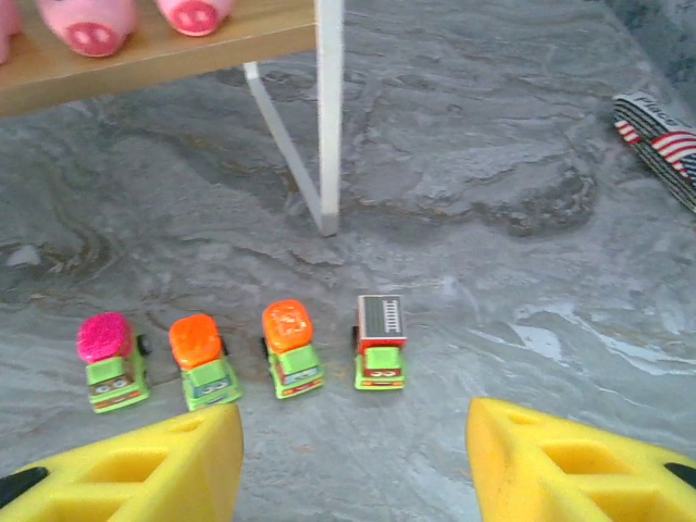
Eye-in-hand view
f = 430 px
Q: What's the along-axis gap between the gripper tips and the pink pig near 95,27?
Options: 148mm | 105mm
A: 105mm
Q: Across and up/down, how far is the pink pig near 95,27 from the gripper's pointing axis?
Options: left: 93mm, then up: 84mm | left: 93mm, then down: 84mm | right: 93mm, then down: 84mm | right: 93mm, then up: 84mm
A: left: 93mm, then up: 84mm
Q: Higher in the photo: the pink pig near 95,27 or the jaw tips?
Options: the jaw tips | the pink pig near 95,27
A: the pink pig near 95,27
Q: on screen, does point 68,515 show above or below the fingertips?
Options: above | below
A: below
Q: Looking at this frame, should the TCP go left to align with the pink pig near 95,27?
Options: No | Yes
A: Yes
